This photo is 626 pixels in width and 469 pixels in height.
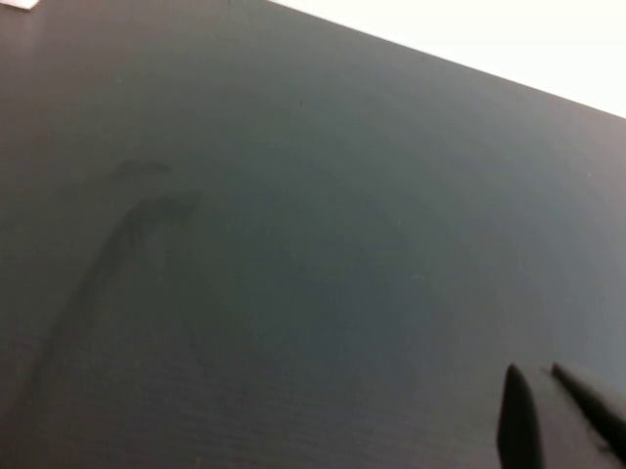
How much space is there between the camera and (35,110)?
0.811 feet

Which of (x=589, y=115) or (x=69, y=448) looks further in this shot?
(x=589, y=115)

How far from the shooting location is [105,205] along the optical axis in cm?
22.0

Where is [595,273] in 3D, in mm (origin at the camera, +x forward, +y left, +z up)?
(290, -141, -15)

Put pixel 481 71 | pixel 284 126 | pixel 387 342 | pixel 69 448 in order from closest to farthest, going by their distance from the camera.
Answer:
pixel 69 448 → pixel 387 342 → pixel 284 126 → pixel 481 71

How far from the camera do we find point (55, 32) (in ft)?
0.967

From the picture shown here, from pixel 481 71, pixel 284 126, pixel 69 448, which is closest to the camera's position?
pixel 69 448

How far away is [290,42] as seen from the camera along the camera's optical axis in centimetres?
36.9

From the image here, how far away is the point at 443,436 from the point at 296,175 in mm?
130

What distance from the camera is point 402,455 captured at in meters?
0.188

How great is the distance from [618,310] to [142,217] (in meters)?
0.214

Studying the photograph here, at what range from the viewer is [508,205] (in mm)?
308

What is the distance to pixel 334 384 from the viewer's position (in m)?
0.195

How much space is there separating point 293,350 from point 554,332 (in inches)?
4.67

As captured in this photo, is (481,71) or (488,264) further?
(481,71)

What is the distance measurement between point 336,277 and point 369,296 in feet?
0.048

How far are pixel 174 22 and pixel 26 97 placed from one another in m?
0.117

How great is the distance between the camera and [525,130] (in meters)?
0.379

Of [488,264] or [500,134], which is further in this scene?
[500,134]

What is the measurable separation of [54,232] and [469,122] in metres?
0.254

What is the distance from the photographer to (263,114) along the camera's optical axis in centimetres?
30.0

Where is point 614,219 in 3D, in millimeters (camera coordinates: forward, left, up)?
(333, -173, 12)

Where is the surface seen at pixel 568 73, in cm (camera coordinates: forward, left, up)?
(42.5, -18.8, 12.0)
